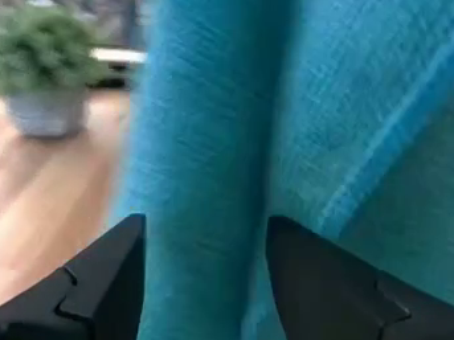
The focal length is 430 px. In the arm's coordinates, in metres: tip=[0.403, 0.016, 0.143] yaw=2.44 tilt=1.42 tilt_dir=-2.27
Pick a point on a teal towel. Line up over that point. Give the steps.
Teal towel: pixel (331, 94)
Where the gripper would land: (215, 247)
Error right in the picture ≈ 0.026 m
Error up in the picture ≈ 0.005 m
Picture right, in the arm's axes = (cos(yaw), sin(yaw)) = (cos(2.44), sin(2.44)) = (-0.764, 0.645)
Picture up, in the arm's axes = (-sin(yaw), cos(yaw)) = (-0.645, -0.764)
Move = error right × picture right + error up × picture up = 0.026 × (-0.764, 0.645) + 0.005 × (-0.645, -0.764) = (-0.023, 0.013) m
New position = tip + move = (0.403, 0.016) + (-0.023, 0.013) = (0.380, 0.029) m
Distance to move = √((-0.023)² + 0.013²) = 0.026 m
Lined up already (within 0.02 m)? 0.026 ≥ 0.02, so no
